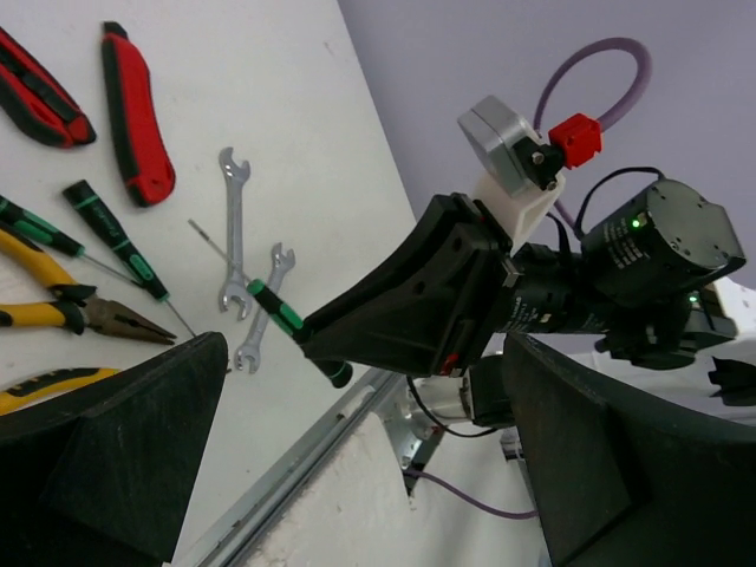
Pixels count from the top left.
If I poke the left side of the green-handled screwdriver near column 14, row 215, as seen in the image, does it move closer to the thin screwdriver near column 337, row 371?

yes

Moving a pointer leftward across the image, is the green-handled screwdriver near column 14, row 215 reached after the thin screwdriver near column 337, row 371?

yes

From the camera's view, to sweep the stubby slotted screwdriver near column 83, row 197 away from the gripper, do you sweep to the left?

yes

